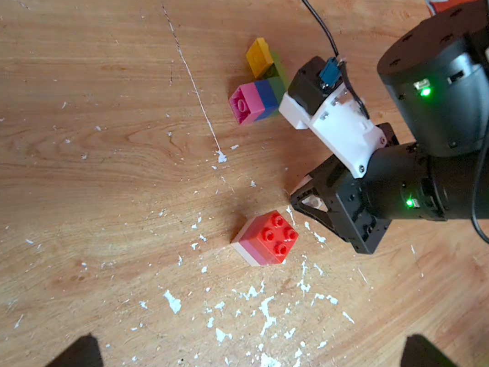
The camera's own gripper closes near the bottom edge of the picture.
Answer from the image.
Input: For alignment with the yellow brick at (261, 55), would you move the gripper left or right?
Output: right
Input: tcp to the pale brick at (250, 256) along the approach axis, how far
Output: approximately 16.8cm
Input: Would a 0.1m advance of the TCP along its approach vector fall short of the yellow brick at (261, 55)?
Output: yep
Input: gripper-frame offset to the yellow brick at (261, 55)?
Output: 1.4cm right, then 4.4cm up, then 31.4cm forward
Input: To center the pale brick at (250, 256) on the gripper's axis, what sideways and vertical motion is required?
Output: 0.1cm right, then 10.9cm down
